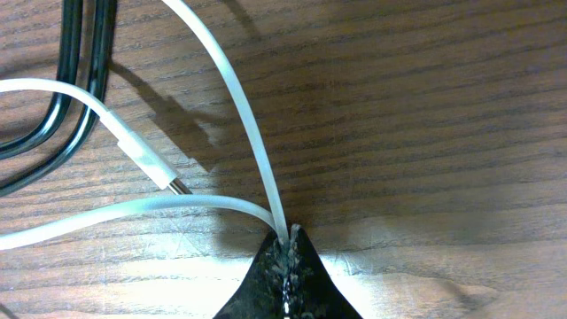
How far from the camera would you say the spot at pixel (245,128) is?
8.5cm

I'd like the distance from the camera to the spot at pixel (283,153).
8.8cm

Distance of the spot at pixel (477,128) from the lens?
8.3cm

